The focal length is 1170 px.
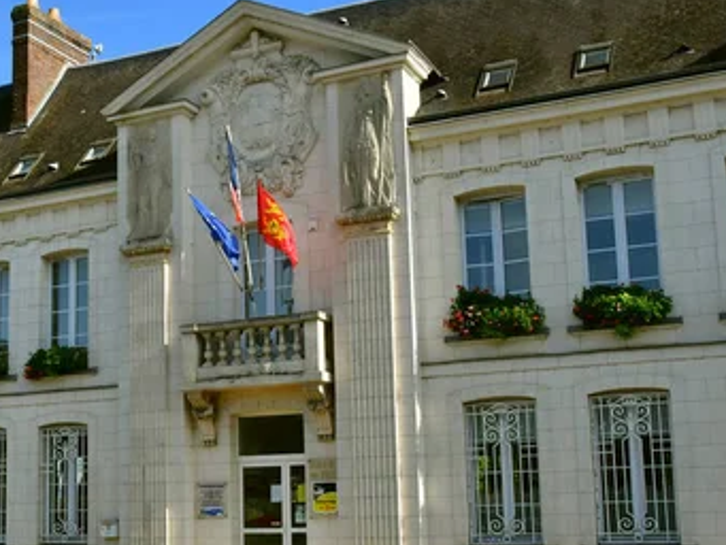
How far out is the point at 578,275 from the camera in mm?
15282

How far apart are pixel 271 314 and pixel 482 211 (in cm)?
331

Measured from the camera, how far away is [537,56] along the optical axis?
1711 cm

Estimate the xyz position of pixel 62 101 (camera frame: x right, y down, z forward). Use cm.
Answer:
(-576, -330, 2223)

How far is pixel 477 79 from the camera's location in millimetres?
17075

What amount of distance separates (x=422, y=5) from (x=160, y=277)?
6.60 meters

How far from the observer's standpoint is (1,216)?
62.9 ft

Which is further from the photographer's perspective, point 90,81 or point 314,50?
point 90,81

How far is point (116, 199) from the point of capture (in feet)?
59.9

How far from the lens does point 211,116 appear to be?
1755cm

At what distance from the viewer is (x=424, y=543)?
15.2 meters

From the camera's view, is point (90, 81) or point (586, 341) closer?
point (586, 341)

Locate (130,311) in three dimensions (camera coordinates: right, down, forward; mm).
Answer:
(-3465, 583, 17234)

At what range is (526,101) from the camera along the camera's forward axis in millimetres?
15806

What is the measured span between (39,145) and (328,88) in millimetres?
6715

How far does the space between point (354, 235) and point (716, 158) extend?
4.68m

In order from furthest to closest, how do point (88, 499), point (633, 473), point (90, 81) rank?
point (90, 81) → point (88, 499) → point (633, 473)

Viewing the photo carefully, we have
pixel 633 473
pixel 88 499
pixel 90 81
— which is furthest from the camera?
pixel 90 81

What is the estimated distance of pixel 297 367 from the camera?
15.6 meters

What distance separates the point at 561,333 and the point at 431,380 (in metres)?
1.79

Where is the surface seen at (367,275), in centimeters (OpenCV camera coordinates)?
(5, 4, 1582)

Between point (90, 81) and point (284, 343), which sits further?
point (90, 81)

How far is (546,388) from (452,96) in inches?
176
